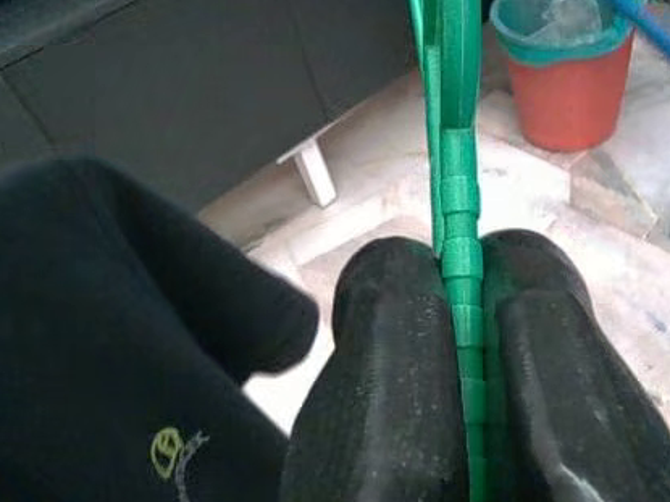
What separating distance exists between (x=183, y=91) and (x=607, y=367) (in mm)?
909

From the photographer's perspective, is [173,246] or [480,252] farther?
[173,246]

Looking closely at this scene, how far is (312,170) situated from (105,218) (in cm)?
91.5

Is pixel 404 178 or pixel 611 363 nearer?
pixel 611 363

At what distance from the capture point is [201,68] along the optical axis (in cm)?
90.7

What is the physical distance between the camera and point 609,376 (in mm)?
62

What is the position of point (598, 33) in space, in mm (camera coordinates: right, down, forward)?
(422, -350, 992)

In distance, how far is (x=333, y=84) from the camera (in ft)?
3.44

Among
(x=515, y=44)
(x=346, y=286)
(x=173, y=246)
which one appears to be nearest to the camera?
(x=346, y=286)

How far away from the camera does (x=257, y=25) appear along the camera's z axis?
92.1 centimetres

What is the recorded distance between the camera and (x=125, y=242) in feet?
0.94

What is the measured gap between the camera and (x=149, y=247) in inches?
11.94

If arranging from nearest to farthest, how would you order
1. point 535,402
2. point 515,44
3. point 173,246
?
point 535,402 → point 173,246 → point 515,44

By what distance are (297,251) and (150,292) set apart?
2.939 feet

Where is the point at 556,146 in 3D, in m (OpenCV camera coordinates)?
(0.415, -0.197, 1.180)

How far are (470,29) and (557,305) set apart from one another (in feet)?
0.14

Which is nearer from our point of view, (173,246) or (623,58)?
(173,246)

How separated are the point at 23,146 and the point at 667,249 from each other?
3.049ft

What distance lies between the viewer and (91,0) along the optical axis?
2.691 feet

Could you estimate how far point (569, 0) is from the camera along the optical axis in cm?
99.4

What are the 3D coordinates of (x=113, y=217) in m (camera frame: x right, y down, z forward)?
(-0.090, -0.014, 0.281)

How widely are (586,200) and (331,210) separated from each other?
0.47 meters

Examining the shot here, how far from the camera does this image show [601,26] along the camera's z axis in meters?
1.01
